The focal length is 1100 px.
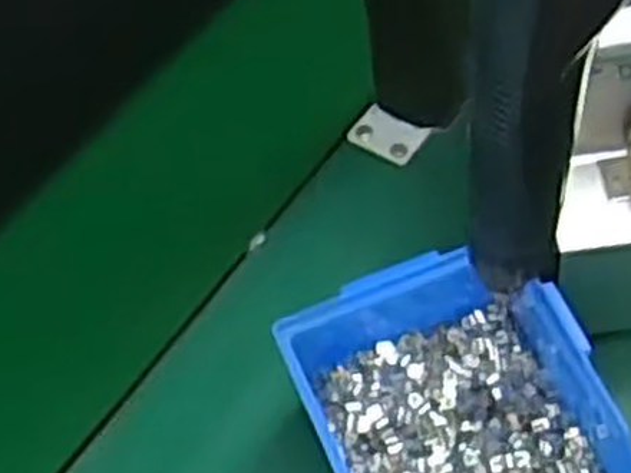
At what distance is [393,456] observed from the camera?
0.509 meters

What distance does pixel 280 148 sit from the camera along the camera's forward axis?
0.644 meters

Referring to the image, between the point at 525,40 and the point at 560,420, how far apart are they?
25.8 centimetres

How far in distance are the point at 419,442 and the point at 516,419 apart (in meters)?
0.047

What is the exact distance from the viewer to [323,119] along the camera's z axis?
65.2 cm

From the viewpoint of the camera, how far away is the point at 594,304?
1.762 feet

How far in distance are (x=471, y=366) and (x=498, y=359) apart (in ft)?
0.045

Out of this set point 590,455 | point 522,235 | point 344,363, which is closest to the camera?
point 522,235

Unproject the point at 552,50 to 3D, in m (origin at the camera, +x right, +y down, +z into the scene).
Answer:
(0.063, -0.050, 0.290)

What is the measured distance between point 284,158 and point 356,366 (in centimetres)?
15.8

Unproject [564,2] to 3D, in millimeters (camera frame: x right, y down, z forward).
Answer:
(62, -59, 273)

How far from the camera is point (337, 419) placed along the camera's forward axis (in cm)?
51.9

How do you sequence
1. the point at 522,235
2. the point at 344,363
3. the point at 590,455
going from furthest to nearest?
the point at 344,363 > the point at 590,455 > the point at 522,235

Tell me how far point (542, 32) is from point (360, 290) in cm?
23.2

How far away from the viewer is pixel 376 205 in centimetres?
60.9

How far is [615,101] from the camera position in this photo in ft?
1.627

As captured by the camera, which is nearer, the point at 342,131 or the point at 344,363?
the point at 344,363

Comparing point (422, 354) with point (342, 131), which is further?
point (342, 131)

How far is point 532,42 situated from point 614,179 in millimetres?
233

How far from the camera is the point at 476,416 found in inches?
20.28

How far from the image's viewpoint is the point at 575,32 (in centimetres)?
28.4

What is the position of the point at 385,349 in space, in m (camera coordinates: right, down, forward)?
(0.034, 0.055, 0.534)
